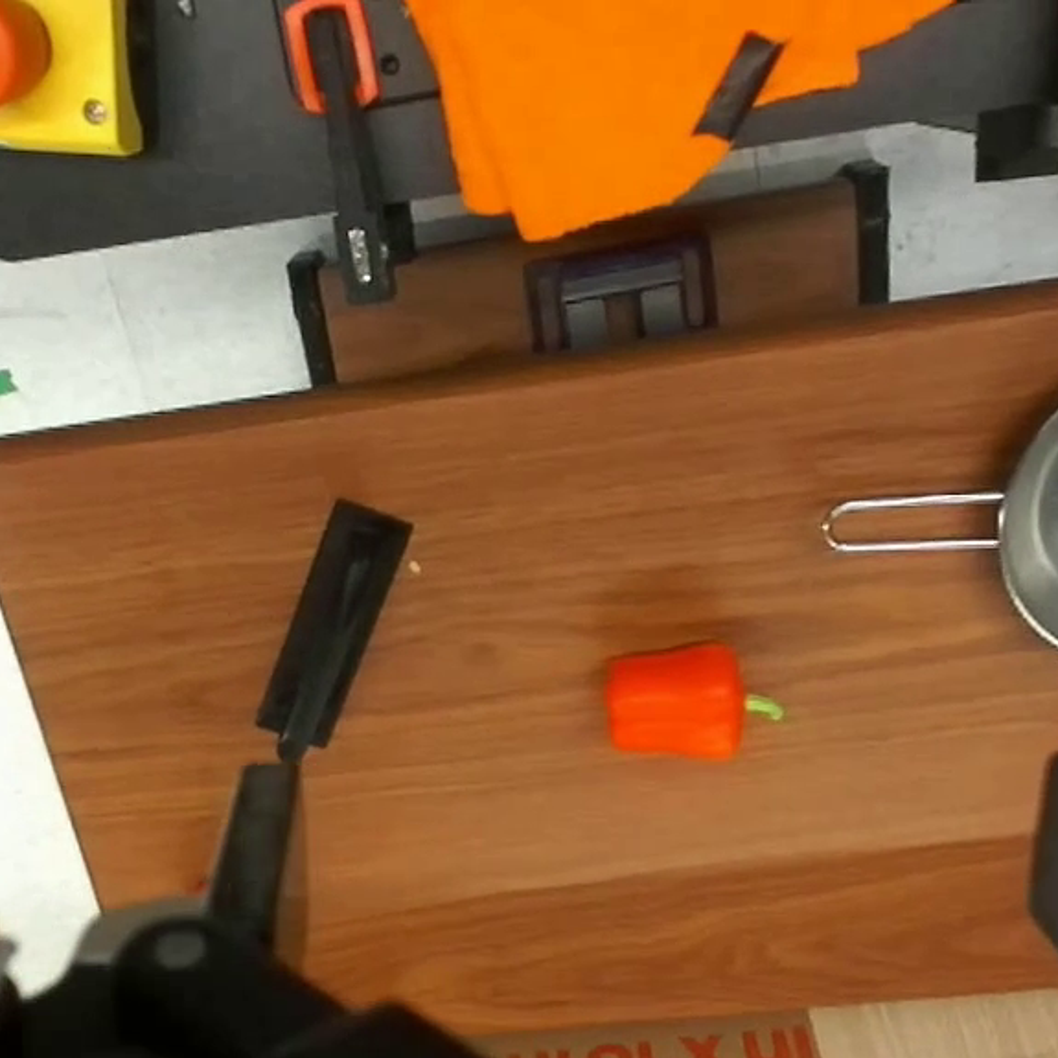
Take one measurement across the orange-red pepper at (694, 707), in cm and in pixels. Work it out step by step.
Real size ≈ 4.7 cm
Endpoints: (694, 644), (694, 757)
Apparent size = 757 − 644 = 113 px
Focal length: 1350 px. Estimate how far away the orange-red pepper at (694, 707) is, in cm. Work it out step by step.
Depth = focal length × real size / apparent size = 1350 × 4.7 / 113 = 56.2 cm
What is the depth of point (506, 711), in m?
0.613
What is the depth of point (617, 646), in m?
0.596
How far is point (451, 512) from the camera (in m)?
0.570
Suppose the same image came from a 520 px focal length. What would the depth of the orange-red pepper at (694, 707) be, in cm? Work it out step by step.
Depth = focal length × real size / apparent size = 520 × 4.7 / 113 = 21.6 cm
